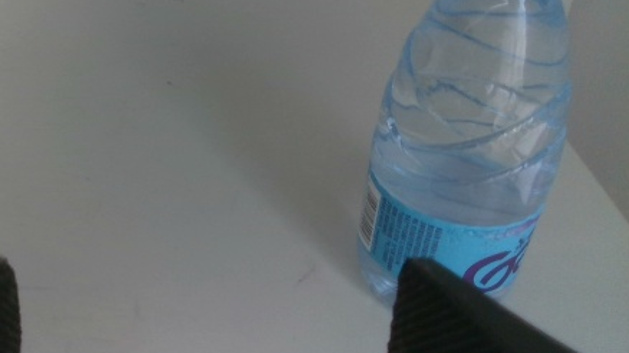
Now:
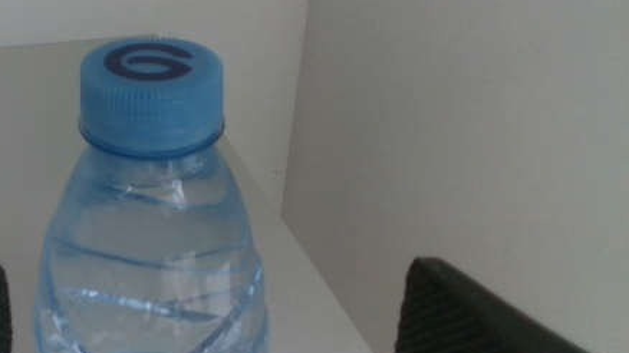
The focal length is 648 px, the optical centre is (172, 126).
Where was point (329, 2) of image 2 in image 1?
out of view
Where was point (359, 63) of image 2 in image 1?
out of view
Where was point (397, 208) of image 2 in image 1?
out of view
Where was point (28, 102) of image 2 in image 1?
[313, 4]
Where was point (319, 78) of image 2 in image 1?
[600, 12]
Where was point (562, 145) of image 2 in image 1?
out of view
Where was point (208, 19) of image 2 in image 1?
out of view
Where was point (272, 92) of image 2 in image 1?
hidden
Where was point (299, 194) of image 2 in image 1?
hidden
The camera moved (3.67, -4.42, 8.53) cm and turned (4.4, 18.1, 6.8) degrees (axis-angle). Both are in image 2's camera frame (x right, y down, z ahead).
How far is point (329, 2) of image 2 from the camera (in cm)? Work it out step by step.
In image 1: out of view, so can't triangulate
Estimated depth ~ 58.8 cm
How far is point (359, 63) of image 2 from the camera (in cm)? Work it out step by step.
In image 1: out of view, so can't triangulate
Estimated depth ~ 55.1 cm
